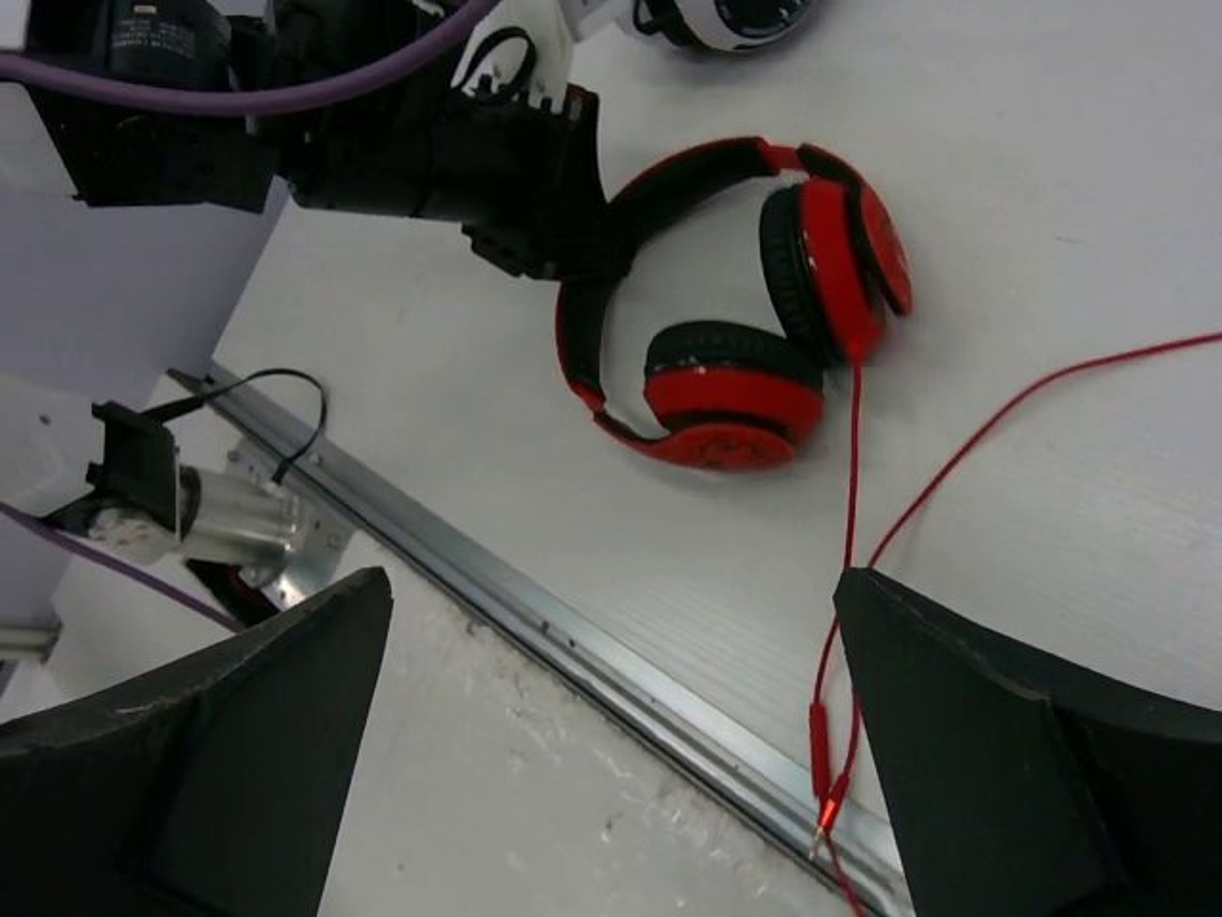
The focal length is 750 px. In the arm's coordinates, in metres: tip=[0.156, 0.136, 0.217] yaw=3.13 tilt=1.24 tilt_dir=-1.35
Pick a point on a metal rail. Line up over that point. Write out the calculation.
Metal rail: at (573, 621)
Going straight down, the gripper lands at: (897, 655)
Error right in the image: about -0.178 m
Error up in the image: about 0.028 m
Image right, in the arm's axes = (cos(yaw), sin(yaw)) = (cos(3.13), sin(3.13)) = (-1.000, 0.012)
Image up, in the arm's axes = (-sin(yaw), cos(yaw)) = (-0.012, -1.000)
Move = error right * image right + error up * image up = -0.178 * (-1.000, 0.012) + 0.028 * (-0.012, -1.000) = (0.178, -0.030) m
Goal = tip + move = (0.156, 0.136) + (0.178, -0.030) = (0.334, 0.106) m
Length of the move = sqrt(0.178^2 + (-0.030)^2) = 0.181 m
Lined up before the move (within 0.02 m)? 0.181 >= 0.02, so no
